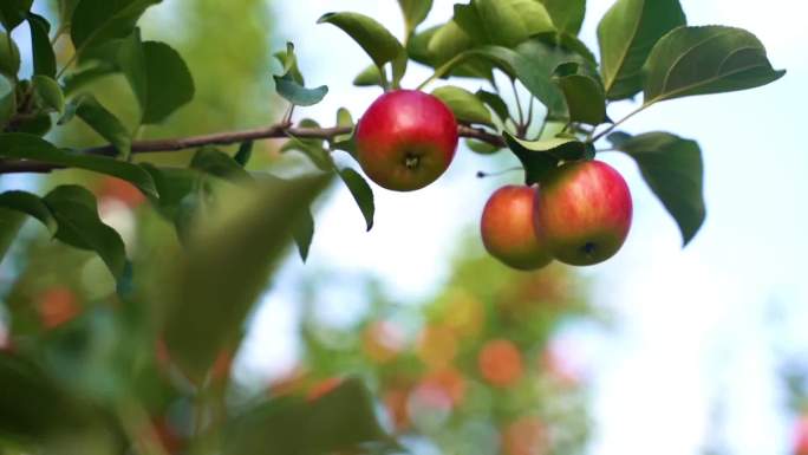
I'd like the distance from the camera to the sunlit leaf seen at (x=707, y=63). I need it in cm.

The camera is 99.6 centimetres from the sunlit leaf seen at (x=707, y=63).

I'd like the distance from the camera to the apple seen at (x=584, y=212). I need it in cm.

The camera is 98.8 centimetres from the apple seen at (x=584, y=212).

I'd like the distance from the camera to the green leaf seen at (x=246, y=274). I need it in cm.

The camera is 54.5 centimetres from the green leaf seen at (x=246, y=274).

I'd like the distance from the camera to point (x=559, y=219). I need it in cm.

The camera is 100.9 centimetres from point (x=559, y=219).

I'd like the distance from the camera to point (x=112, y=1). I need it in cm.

The camera is 101.4 centimetres from point (x=112, y=1).

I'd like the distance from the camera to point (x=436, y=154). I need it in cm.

The camera is 99.7 centimetres from point (x=436, y=154).

